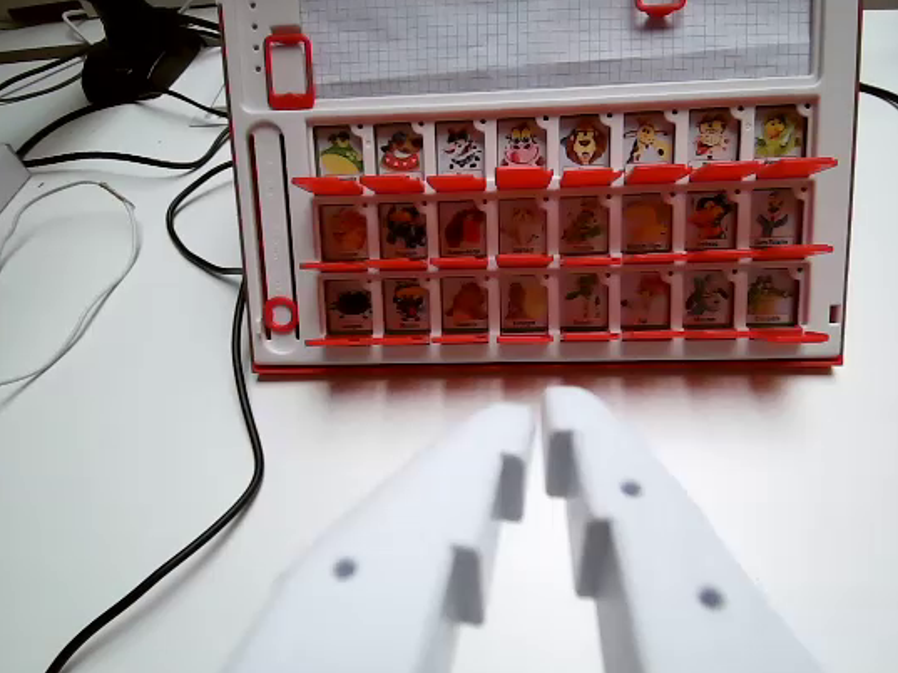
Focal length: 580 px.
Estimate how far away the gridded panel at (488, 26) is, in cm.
27.7
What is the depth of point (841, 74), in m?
0.273
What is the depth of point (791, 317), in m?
0.303
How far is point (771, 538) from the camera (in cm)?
24.9
